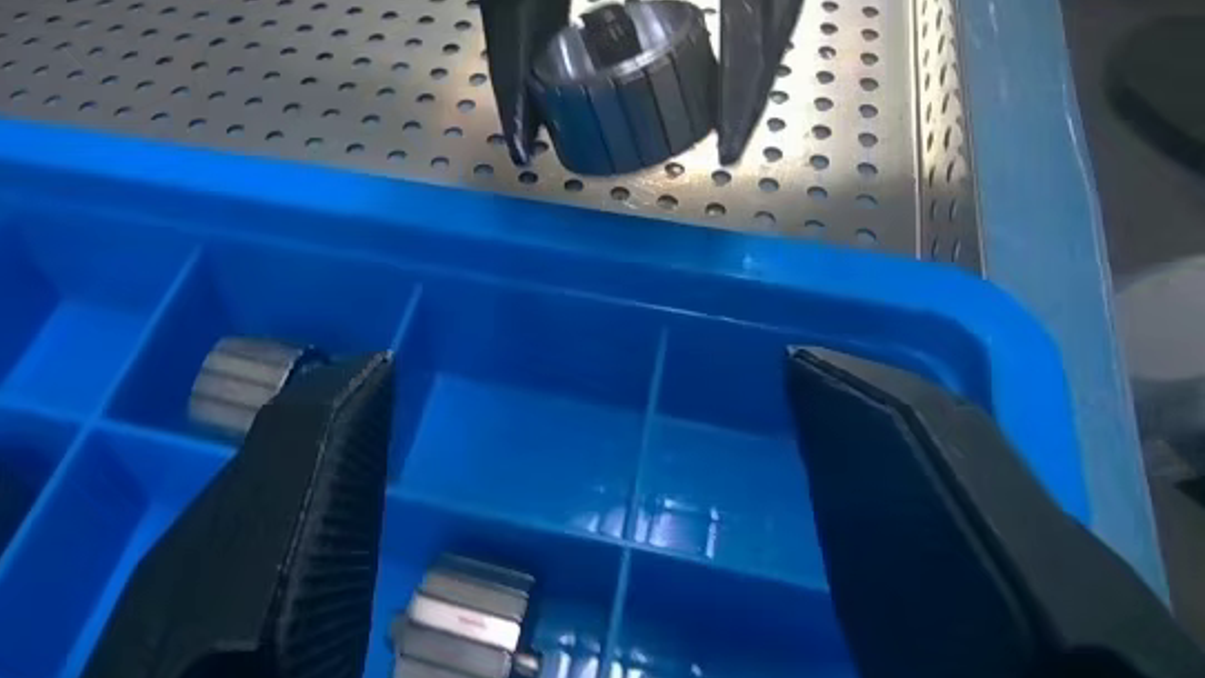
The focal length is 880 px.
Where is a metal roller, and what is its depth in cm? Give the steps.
Location: (623, 81)
Opposite edges: (544, 113), (715, 56)
Size in pixels = √((715 − 544)² + (113 − 56)²) = 180 px
Physical size ≈ 3.4 cm
Depth = focal length × physical size / size in pixels = 880 × 3.4 / 180 = 16.6 cm
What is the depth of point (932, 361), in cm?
16.8
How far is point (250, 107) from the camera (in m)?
0.315
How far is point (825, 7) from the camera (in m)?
0.334
